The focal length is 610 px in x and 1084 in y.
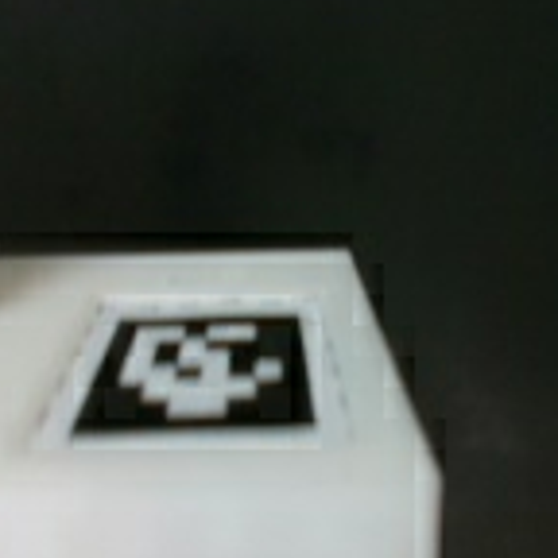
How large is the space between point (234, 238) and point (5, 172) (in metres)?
0.047

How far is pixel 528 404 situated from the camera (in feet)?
0.442

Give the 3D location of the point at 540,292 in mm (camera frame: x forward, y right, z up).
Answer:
(130, 55, -2)

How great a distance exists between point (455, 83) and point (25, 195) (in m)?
0.087

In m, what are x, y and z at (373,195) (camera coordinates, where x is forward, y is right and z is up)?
(0.126, 0.019, 0.010)

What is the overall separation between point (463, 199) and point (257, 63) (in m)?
0.045

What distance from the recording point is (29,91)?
12.0 cm

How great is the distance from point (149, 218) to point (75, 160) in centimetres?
1.6

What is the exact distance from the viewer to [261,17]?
11.9cm

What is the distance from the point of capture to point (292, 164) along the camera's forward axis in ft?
0.408

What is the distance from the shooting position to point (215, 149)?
123mm

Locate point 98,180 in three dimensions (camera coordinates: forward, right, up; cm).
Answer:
(12.4, -3.7, 1.1)

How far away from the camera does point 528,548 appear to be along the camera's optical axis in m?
0.141

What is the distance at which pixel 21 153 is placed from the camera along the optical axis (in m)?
0.123

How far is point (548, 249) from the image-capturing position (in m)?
0.129

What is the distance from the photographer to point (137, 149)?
0.123 metres

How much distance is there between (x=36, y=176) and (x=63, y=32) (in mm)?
17
